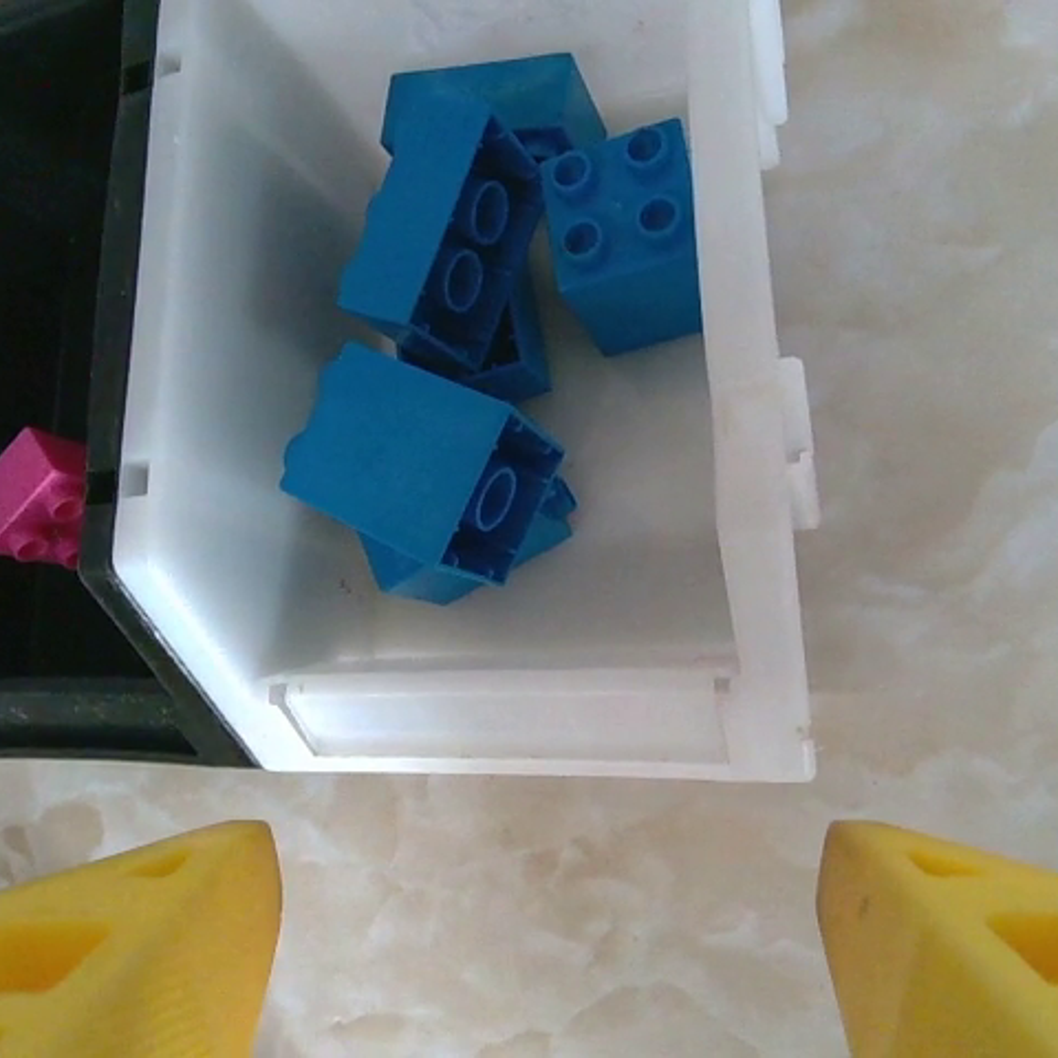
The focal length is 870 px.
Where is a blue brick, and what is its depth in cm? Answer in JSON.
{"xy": [620, 208], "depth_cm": 17.8}
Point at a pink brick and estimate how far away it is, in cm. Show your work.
Position in the image: (23, 512)
Edges: (14, 557), (33, 428)
Span in pixels = √((33 − 14)² + (557 − 428)²) = 130 px
Actual span ≈ 3.6 cm
Depth = focal length × actual span ÷ span in pixels = 870 × 3.6 ÷ 130 = 24.1 cm
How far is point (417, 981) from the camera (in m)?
0.209
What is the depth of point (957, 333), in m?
0.191
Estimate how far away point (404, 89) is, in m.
0.209
